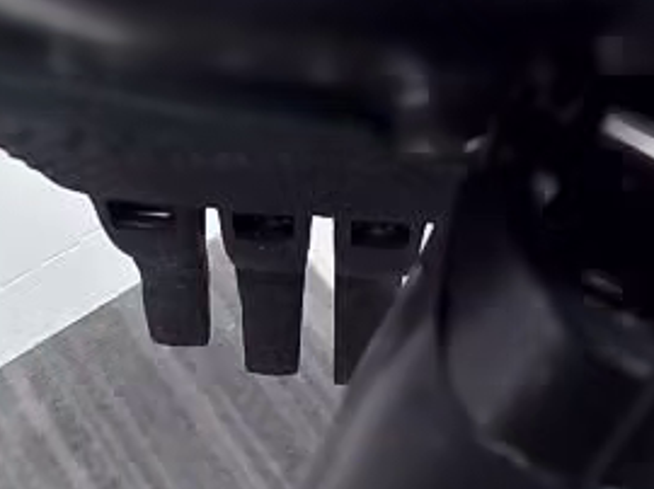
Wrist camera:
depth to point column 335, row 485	0.061 m
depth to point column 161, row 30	0.051 m
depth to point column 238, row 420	0.640 m
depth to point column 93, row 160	0.078 m
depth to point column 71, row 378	0.671 m
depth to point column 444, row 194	0.070 m
